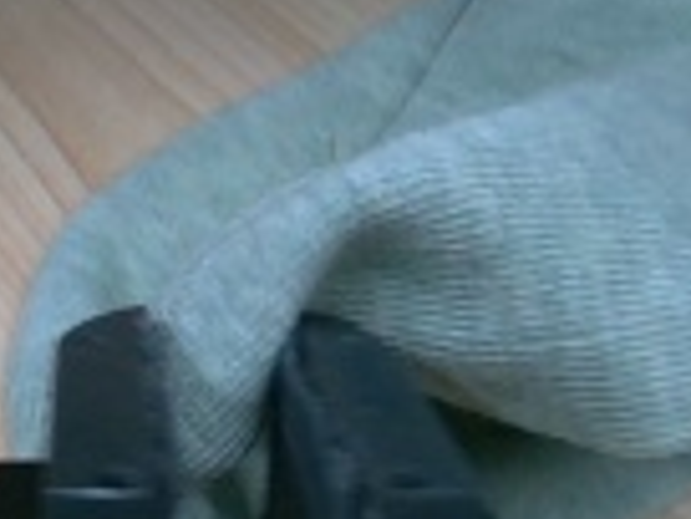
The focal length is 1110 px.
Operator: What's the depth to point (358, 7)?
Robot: 18.1 centimetres.
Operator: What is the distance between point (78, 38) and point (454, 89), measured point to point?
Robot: 6.0 centimetres.
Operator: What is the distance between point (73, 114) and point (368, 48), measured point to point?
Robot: 4.6 centimetres.
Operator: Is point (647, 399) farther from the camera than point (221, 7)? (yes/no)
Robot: No.
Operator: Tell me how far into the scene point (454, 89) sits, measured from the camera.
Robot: 17.0 centimetres.
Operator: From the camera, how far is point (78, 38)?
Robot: 17.8 centimetres.
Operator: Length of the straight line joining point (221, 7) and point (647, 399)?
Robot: 10.4 centimetres.
